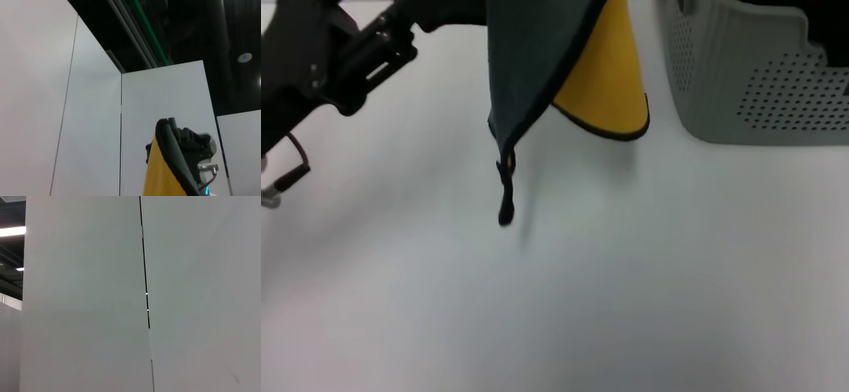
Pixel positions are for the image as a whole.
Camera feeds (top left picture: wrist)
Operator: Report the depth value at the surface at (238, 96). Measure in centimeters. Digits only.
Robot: 452.3
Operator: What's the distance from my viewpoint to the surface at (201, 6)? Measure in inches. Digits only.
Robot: 111.9
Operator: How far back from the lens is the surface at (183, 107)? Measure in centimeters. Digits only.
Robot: 106.1
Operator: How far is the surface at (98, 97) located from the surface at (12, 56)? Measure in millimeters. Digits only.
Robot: 426
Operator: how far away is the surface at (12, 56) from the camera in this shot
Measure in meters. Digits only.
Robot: 0.566
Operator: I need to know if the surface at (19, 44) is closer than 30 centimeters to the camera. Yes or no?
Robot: No.
